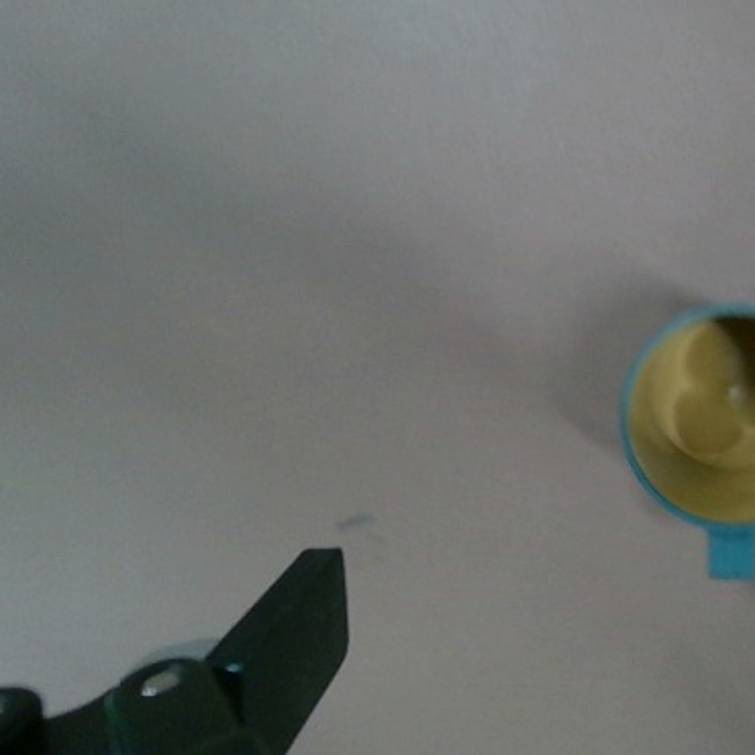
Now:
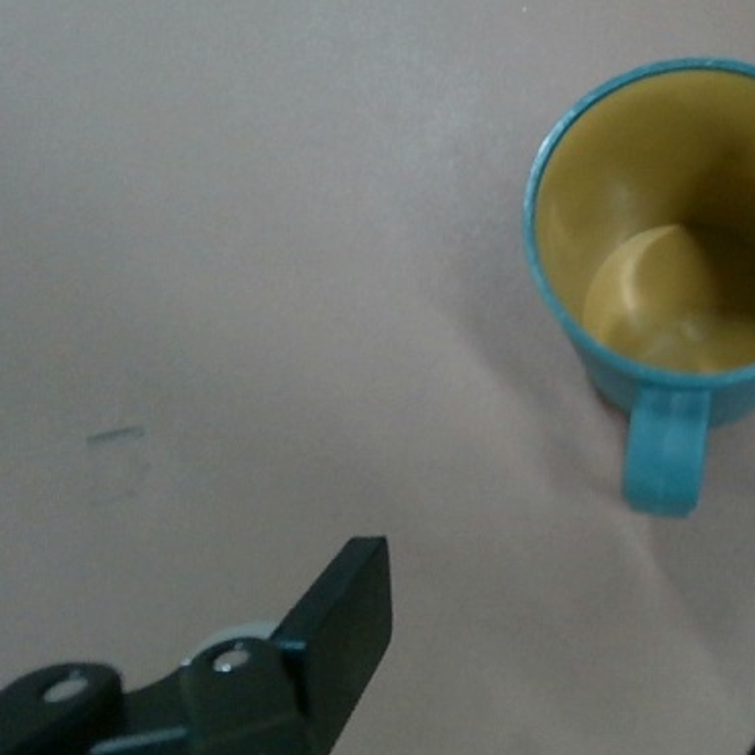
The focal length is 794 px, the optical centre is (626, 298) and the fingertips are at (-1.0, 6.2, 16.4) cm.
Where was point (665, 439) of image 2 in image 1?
[729, 549]
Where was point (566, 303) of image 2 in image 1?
[641, 443]
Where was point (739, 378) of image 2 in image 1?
out of view
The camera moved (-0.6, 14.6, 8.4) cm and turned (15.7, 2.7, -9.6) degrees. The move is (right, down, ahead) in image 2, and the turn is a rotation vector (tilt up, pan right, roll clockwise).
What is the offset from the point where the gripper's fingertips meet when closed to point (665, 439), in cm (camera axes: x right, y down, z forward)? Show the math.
Match in image 1: (729, 549)
Lens distortion: small
Without the rotation = (729, 549) rotated by (-15.7, -2.7, 9.6) degrees = (634, 829)
Parallax in y = 829 - 439 = 390 px
Pixels from centre = 829 - 298 = 531 px
Depth = (focal length × move down - pixels from centre × move ahead) / parallax = (794 × 14.6 - 531 × 8.4) / 390 = (11592.4 - 4460.4) / 390 = 7132 / 390 = 18.3 cm
Right of the camera = (x - centre x) × depth / focal length = (665 - 626) × 18.3 / 794 = 0.9 cm
Down from the camera = (y - centre y) × depth / focal length = (439 - 298) × 18.3 / 794 = 3.2 cm
From the fingertips = (right, down, depth) - fingertips = (0.9, 3.2, 18.3) - (-1.0, 6.2, 16.4) = (1.9, -3.0, 1.9) cm
Would closing now pinch that exact spot? no
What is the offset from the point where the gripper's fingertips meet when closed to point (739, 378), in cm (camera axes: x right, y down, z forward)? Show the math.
Match in image 1: out of view, so can't triangulate
Depth ≈ 17.3 cm
Right of the camera = (x - centre x) × depth / focal length = (739 - 626) × 17.3 / 794 = 2.5 cm
Down from the camera = (y - centre y) × depth / focal length = (378 - 298) × 17.3 / 794 = 1.7 cm
From the fingertips = (right, down, depth) - fingertips = (2.5, 1.7, 17.3) - (-1.0, 6.2, 16.4) = (3.5, -4.5, 0.9) cm
Would closing now pinch that exact spot? no
